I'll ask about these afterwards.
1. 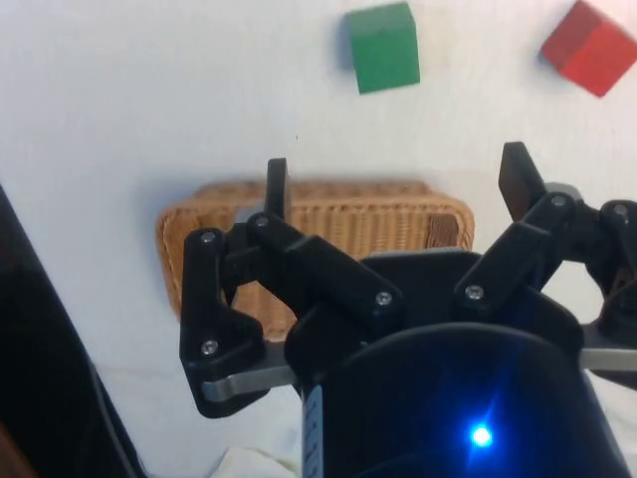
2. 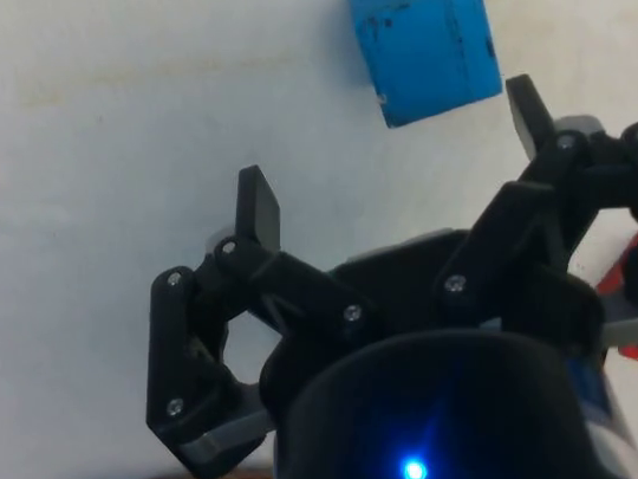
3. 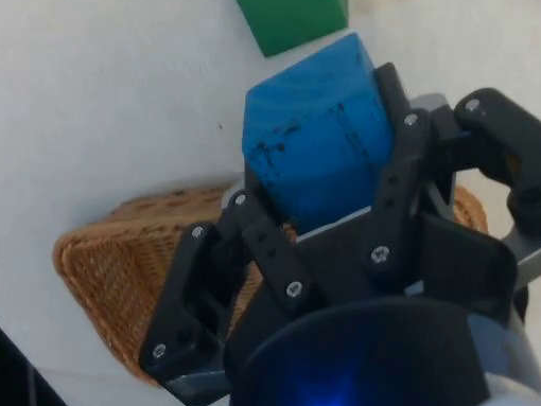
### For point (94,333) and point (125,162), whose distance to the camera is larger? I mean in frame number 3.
Of point (94,333) and point (125,162), the more remote from the camera is point (94,333).

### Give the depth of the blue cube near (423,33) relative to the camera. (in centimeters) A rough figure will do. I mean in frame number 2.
The camera's distance to the blue cube near (423,33) comes out to 28 cm.

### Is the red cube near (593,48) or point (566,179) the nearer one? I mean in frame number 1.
Of point (566,179) and the red cube near (593,48), the one nearer the lens is the red cube near (593,48).

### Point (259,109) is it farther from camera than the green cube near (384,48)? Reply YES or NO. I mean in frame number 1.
YES

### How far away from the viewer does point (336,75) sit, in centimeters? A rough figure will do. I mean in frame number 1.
The estimated depth of point (336,75) from the camera is 53 cm.

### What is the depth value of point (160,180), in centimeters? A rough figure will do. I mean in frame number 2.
The picture puts point (160,180) at a depth of 38 cm.

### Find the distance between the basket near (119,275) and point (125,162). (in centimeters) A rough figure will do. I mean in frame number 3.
Point (125,162) lies at a distance from the basket near (119,275) of about 9 cm.

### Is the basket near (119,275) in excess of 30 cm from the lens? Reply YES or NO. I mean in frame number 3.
YES

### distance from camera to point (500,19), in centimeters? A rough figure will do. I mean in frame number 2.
Measured from the camera, point (500,19) is 33 cm away.

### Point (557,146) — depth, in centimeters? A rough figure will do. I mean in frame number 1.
In camera coordinates, point (557,146) has a depth of 59 cm.

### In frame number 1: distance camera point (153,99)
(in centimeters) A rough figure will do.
The z-distance from the camera to point (153,99) is 54 cm.

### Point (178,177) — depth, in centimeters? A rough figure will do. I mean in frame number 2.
The estimated depth of point (178,177) from the camera is 37 cm.

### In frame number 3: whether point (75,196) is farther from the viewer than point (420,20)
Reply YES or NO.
YES

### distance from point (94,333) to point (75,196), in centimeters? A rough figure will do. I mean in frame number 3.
A string stretched from point (94,333) to point (75,196) would measure 17 cm.

